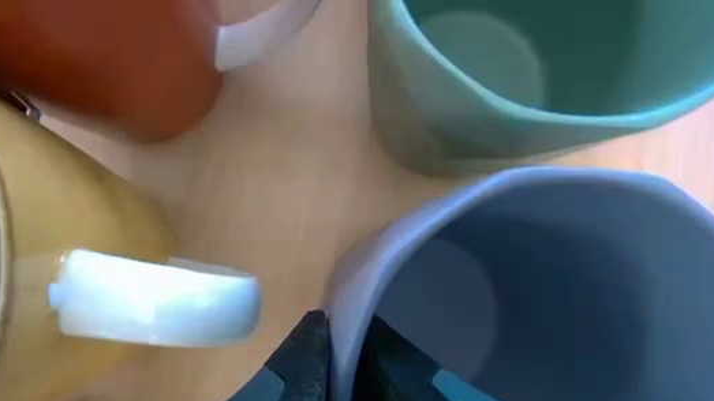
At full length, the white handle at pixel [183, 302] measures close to 4 cm.
